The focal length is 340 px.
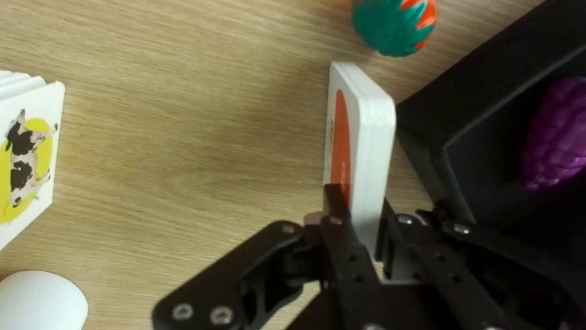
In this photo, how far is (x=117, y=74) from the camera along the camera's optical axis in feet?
0.66

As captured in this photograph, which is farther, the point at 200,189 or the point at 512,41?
the point at 200,189

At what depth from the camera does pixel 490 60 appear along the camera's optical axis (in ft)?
0.62

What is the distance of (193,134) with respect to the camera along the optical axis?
220 mm

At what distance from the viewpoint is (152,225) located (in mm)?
245

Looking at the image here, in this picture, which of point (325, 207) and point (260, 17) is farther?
point (260, 17)

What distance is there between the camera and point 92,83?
20.1 centimetres

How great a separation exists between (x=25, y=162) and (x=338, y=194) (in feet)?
0.55

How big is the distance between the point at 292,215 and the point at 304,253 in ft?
0.43

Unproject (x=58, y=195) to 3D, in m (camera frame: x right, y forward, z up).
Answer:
(-0.159, 0.228, -0.019)

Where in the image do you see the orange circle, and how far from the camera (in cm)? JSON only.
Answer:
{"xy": [342, 144], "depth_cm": 15.8}

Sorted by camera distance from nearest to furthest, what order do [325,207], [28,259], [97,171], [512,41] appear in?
[325,207]
[512,41]
[97,171]
[28,259]

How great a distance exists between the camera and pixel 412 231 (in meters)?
0.12

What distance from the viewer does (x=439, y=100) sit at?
194 millimetres

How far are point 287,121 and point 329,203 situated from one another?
89mm

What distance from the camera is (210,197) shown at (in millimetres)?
239

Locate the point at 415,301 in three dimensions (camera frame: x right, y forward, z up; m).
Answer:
(0.033, 0.089, -0.036)

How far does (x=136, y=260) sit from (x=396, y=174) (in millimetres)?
205
